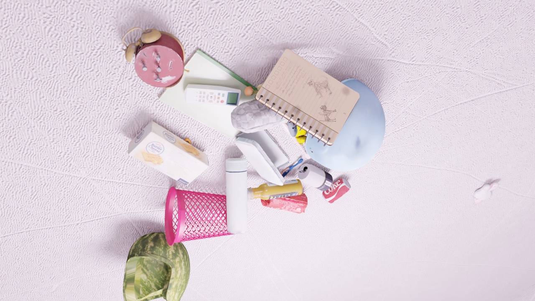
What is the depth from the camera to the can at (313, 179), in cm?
128.0
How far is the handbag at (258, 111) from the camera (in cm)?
100.2
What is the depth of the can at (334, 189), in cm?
136.0
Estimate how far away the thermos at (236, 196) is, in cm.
118.8
